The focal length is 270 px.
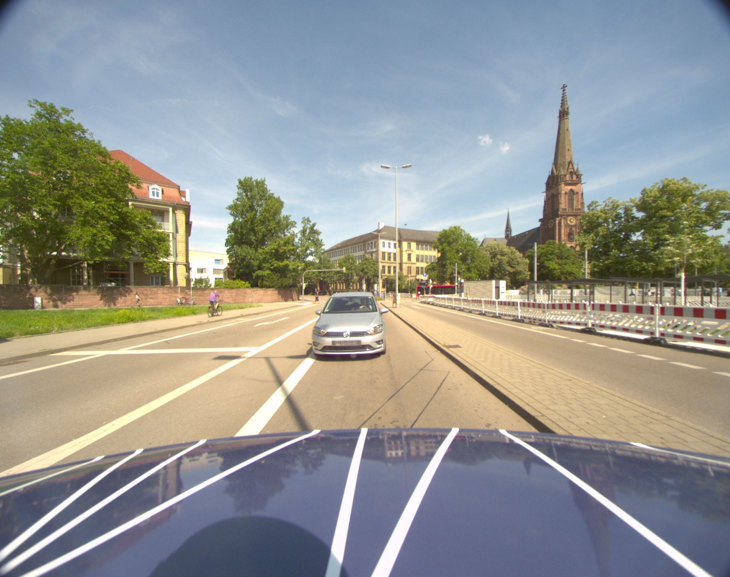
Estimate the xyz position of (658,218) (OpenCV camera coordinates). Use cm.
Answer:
(5163, -1232, 4755)

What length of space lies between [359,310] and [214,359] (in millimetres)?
4269

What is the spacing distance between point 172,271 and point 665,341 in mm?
48690

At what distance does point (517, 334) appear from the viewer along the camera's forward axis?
10211 millimetres

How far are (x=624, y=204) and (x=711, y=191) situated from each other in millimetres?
10796

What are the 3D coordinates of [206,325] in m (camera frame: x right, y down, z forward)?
(-9.02, 2.07, 15.21)

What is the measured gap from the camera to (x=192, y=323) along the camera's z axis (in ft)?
49.5

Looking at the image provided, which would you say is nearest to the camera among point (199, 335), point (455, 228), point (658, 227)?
point (199, 335)

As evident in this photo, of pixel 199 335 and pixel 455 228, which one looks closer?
pixel 199 335

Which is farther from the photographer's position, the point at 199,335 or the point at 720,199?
the point at 720,199

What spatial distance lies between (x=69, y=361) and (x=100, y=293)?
28.0 metres

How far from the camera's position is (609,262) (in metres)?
49.0

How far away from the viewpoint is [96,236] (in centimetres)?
2591

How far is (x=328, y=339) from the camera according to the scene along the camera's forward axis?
5879 mm

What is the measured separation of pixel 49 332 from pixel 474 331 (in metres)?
16.7

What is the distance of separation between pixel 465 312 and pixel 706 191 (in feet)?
177

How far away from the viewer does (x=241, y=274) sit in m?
61.4

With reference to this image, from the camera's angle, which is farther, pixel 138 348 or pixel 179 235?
pixel 179 235

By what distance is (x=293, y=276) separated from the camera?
1814 inches

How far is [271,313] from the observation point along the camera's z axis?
23668mm

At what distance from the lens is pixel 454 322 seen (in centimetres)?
1403

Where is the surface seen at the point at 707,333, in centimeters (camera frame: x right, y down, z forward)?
(1553, 205, 1213)

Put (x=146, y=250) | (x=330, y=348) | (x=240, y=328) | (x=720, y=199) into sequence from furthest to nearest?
1. (x=720, y=199)
2. (x=146, y=250)
3. (x=240, y=328)
4. (x=330, y=348)
